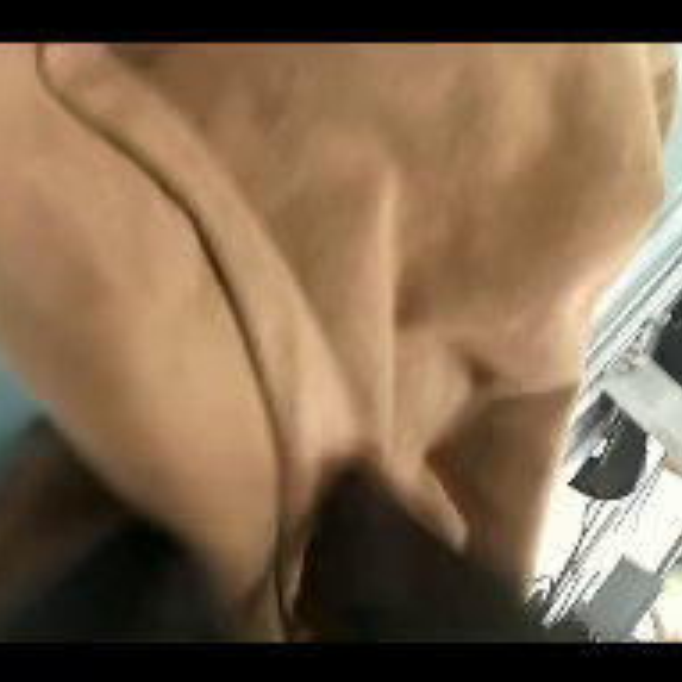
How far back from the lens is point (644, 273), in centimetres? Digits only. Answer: 49.5
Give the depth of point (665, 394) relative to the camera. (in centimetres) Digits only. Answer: 55.4
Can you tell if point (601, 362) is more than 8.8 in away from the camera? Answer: yes
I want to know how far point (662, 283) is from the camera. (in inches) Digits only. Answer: 20.7
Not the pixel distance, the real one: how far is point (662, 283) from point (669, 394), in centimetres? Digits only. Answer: 7.5
